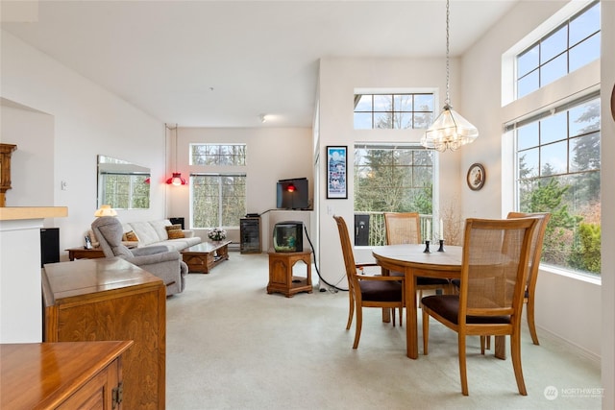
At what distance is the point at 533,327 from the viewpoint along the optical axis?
229 cm

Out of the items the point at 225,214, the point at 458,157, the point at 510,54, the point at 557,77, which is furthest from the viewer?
the point at 225,214

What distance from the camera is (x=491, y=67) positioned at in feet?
10.9

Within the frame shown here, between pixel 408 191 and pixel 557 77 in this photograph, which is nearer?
pixel 557 77

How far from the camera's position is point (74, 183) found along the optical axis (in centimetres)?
433

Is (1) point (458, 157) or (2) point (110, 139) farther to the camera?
(2) point (110, 139)

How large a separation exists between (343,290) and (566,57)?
10.8ft

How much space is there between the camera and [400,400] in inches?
65.2

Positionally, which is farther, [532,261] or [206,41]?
[206,41]

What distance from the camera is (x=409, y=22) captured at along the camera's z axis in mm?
3164

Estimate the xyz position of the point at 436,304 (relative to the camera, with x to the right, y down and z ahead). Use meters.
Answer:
(0.91, 0.70, 2.02)

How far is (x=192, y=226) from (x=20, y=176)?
3830mm

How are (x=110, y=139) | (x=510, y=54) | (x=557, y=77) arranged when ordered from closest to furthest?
1. (x=557, y=77)
2. (x=510, y=54)
3. (x=110, y=139)

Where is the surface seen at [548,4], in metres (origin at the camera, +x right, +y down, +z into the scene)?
(2.15, -1.79, 2.56)

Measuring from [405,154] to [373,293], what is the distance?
247 cm

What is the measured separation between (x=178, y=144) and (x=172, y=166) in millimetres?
590

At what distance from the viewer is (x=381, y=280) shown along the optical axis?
2418 mm

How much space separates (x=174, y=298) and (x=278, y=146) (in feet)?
15.7

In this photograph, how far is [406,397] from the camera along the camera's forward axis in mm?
1683

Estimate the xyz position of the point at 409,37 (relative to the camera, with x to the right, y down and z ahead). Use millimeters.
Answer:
(1231, -2010, 3453)

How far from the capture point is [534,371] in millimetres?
1959

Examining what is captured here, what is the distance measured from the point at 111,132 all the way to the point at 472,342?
614 cm

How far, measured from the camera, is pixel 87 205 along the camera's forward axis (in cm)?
461
